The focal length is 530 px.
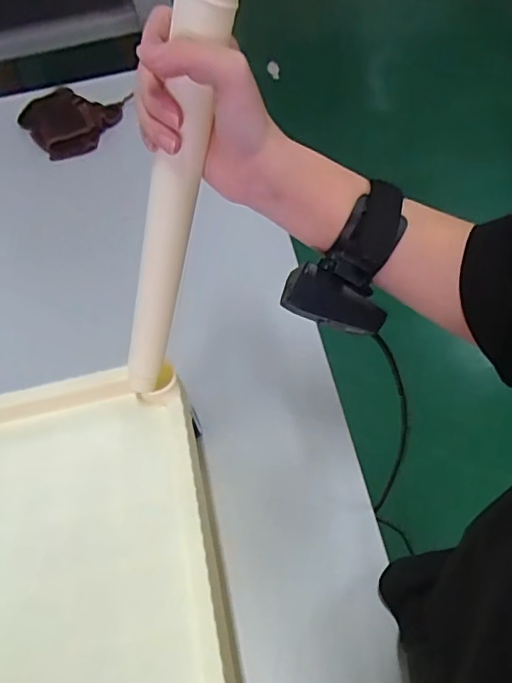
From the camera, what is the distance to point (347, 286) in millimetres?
369

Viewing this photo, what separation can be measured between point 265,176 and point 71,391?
0.273m

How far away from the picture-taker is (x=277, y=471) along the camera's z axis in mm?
556

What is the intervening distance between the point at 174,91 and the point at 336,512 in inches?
15.16

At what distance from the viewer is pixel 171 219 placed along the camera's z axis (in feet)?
1.244

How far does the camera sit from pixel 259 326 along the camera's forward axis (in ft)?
1.968

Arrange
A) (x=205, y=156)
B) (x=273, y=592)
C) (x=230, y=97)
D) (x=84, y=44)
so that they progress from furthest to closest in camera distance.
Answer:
(x=84, y=44), (x=273, y=592), (x=205, y=156), (x=230, y=97)

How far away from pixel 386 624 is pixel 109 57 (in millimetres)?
1874

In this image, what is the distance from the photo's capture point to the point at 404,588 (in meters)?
0.410

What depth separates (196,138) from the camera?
13.49 inches

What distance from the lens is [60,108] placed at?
0.950m

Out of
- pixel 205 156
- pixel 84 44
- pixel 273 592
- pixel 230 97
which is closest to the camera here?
pixel 230 97

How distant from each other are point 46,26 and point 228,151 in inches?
66.15

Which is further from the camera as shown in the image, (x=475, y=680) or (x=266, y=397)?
(x=266, y=397)

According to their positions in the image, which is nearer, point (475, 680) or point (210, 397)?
point (475, 680)

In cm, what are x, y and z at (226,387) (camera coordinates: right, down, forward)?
(-3.2, 5.6, 60.9)

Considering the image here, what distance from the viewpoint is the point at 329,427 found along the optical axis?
575 millimetres

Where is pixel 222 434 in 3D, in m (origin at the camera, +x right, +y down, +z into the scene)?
(-0.037, 0.107, 0.587)

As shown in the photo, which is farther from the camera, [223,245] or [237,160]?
[223,245]

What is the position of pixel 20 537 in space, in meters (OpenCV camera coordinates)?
(-0.205, 0.173, 0.450)

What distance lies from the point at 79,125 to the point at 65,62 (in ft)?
3.485

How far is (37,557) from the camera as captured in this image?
1.450ft

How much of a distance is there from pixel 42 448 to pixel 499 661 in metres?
0.414
